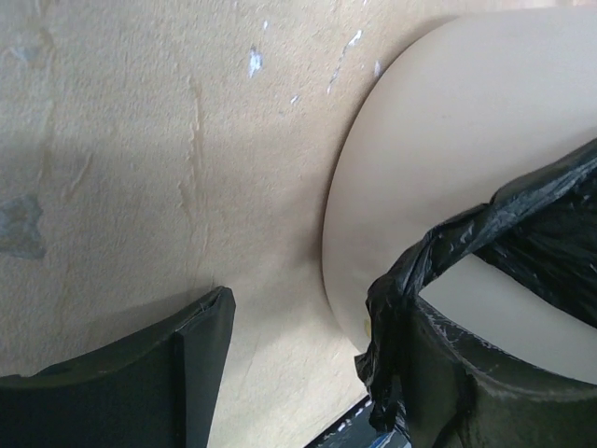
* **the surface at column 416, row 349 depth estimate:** 11.2 cm
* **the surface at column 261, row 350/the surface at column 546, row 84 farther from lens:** the surface at column 261, row 350
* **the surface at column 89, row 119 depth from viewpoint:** 10.8 cm
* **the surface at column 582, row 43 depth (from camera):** 11.9 cm
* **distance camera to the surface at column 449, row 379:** 7.9 cm
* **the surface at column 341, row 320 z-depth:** 20.3 cm
